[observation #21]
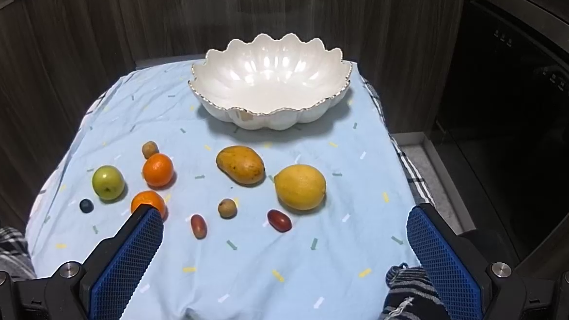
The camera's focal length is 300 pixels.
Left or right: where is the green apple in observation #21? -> left
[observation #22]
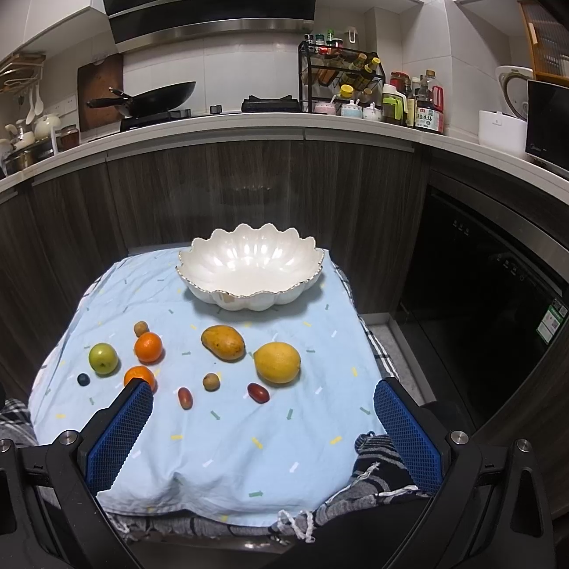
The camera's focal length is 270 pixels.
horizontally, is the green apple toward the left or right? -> left
